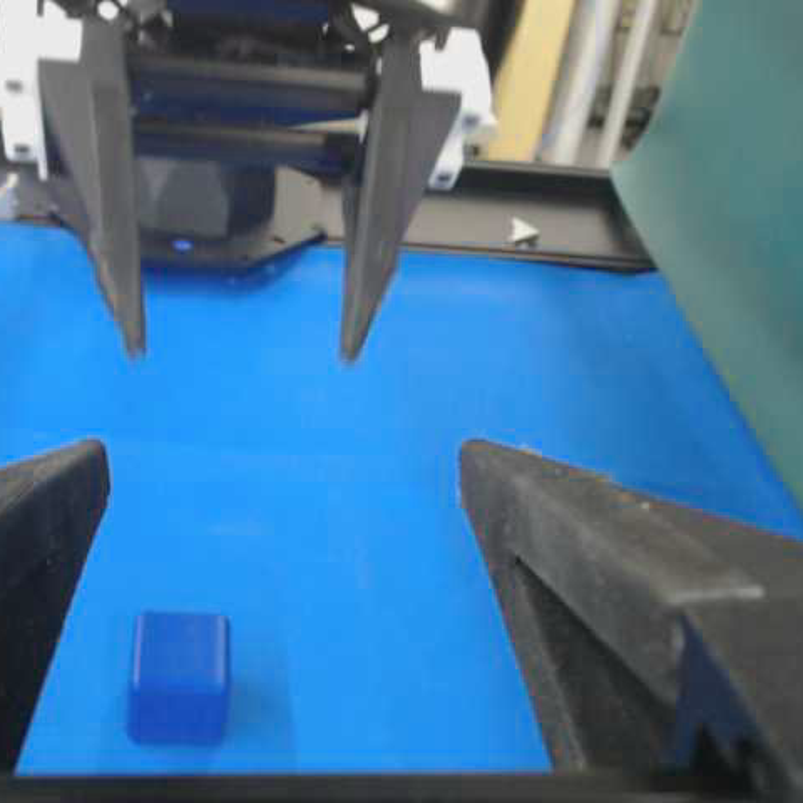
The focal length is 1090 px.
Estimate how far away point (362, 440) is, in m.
0.634
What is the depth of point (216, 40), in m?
0.284
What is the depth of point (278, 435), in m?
0.627
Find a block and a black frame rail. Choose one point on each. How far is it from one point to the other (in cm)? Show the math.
Block: pixel (178, 676), depth ≈ 42.0 cm
Black frame rail: pixel (571, 235), depth ≈ 88.1 cm
Difference in the image plane ≈ 36.6 cm
Depth difference = 88.1 - 42.0 = 46.1 cm
Total distance = √(difference in the image plane² + depth difference²) = √(36.6² + 46.1²) = 58.9 cm
